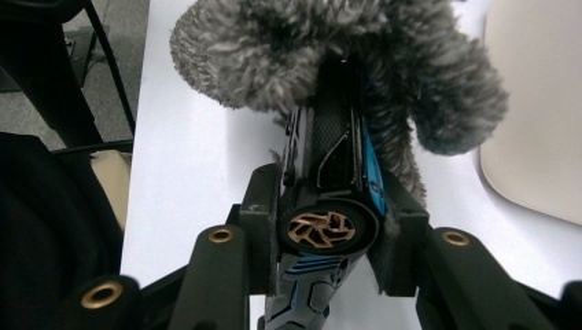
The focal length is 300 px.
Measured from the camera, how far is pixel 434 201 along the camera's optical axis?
21.9 cm

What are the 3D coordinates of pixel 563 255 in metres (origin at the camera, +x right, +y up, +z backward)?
(0.187, -0.062, -0.203)

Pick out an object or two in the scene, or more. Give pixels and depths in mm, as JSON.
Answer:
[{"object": "cloth", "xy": [275, 41], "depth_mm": 65}, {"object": "black toy car", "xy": [330, 158], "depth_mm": 75}]

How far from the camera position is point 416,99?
7.5 cm

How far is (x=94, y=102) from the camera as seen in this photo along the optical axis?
3.478 ft

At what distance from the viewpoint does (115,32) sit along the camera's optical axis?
4.048 feet

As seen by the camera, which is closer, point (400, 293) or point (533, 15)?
point (400, 293)

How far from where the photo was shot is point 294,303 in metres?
0.10

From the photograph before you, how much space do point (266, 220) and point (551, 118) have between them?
28.9 cm

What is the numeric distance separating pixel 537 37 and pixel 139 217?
15.50 inches

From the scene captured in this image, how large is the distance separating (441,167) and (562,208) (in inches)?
3.39

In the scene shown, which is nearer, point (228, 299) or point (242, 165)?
point (228, 299)

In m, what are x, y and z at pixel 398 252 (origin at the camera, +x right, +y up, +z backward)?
(0.027, -0.022, -0.073)

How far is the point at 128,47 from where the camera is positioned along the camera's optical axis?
1.20 metres

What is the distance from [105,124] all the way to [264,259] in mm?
1145

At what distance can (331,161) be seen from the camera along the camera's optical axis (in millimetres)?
75

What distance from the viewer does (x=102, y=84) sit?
1100 mm

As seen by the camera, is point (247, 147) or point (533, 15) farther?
point (533, 15)
